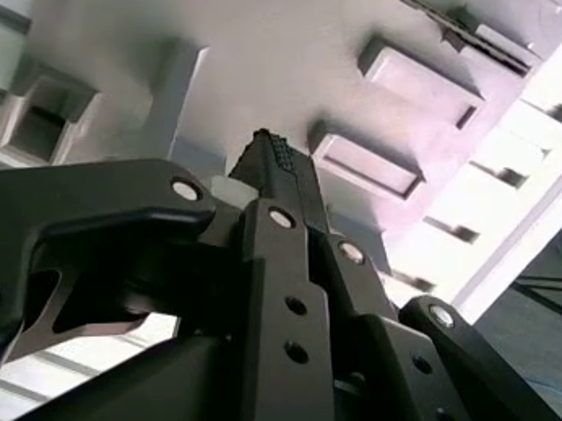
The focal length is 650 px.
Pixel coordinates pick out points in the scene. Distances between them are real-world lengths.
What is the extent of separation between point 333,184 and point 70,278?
0.242 m

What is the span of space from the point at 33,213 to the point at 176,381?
3.2 centimetres

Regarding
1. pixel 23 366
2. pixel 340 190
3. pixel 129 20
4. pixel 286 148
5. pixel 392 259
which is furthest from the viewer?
pixel 23 366

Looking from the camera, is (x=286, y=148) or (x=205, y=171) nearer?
(x=286, y=148)

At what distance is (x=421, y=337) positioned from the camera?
0.108 meters

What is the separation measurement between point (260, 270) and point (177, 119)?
0.135 m

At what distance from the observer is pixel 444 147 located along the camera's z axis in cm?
32.6

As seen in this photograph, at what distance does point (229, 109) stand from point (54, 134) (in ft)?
0.275

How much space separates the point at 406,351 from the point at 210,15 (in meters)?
0.223

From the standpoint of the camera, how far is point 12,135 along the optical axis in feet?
0.909

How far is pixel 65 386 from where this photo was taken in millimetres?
416

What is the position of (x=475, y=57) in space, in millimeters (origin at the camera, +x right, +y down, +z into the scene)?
(81, -64, 279)

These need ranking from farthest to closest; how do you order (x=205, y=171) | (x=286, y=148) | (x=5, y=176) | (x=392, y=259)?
1. (x=392, y=259)
2. (x=205, y=171)
3. (x=286, y=148)
4. (x=5, y=176)

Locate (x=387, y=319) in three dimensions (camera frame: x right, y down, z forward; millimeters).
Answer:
(19, 19, 115)

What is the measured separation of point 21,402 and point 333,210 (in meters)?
0.254

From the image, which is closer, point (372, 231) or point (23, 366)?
point (372, 231)

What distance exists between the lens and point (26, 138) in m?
0.284

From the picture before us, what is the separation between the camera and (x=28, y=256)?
82mm

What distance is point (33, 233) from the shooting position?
8.6cm

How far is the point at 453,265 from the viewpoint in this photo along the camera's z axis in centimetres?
37.4

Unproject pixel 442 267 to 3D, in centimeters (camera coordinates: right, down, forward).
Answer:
(9.1, 3.2, 37.4)

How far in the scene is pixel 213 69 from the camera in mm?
301

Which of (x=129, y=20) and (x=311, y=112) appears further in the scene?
(x=311, y=112)
